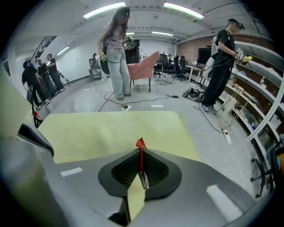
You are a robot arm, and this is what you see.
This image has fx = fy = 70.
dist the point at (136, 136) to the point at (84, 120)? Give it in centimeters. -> 25.0 centimeters
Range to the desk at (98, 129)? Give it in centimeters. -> 22.1 centimeters
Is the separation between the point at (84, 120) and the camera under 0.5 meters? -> yes
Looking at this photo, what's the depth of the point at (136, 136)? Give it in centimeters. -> 20.4 centimeters
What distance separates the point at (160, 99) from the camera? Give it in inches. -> 49.3 inches
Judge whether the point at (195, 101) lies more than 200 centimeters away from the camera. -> no
